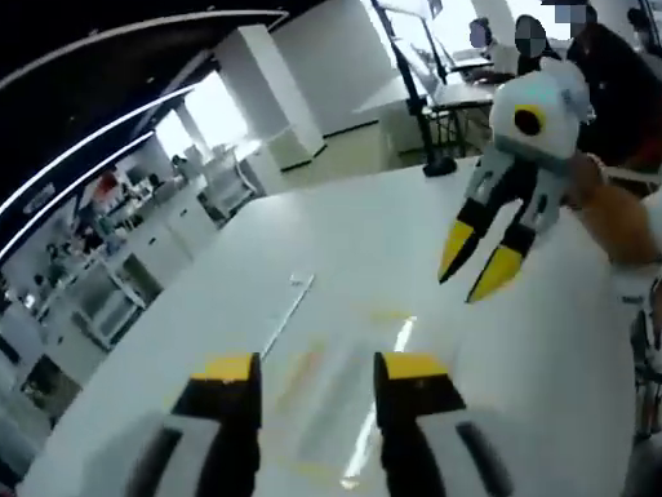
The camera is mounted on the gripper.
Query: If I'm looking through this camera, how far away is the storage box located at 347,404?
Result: 30 cm.
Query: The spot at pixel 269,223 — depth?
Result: 86 cm.
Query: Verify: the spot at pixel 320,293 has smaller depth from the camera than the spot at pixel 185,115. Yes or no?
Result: Yes.
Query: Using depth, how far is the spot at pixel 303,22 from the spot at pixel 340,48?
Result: 87 cm.
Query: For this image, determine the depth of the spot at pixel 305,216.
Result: 79 cm.
